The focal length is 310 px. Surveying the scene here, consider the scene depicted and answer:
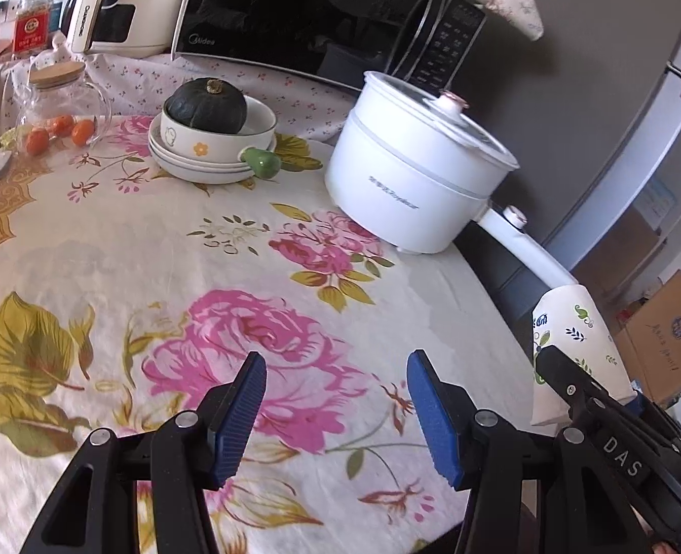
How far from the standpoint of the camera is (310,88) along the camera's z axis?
0.46m

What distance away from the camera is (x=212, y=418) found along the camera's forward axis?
0.248 ft

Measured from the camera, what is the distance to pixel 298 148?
48.8 centimetres

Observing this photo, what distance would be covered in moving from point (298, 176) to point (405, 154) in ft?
0.59

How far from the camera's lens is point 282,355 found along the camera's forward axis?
24.5 cm

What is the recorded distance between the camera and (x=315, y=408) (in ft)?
0.74

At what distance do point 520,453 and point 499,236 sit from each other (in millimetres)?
390

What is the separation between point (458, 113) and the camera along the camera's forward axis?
0.35m

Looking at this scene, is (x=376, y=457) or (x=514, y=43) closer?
(x=376, y=457)

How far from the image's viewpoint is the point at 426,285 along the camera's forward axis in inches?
15.09

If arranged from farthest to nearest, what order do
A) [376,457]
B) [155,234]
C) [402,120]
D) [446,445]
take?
1. [402,120]
2. [155,234]
3. [376,457]
4. [446,445]

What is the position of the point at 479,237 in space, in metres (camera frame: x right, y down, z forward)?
(0.288, -0.083, 0.598)

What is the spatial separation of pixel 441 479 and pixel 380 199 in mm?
299

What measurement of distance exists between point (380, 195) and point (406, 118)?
0.10 meters

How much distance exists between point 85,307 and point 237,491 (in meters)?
0.19

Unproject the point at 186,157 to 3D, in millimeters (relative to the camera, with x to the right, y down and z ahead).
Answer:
(-172, -135, 302)

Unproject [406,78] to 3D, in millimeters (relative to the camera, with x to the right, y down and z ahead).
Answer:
(111, -330, 436)

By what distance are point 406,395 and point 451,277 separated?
0.21 metres

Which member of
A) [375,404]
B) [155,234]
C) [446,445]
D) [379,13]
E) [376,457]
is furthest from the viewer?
[379,13]

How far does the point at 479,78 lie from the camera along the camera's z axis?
58.5 cm

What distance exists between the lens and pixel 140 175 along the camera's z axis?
0.31 m

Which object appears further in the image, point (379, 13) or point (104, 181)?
point (379, 13)
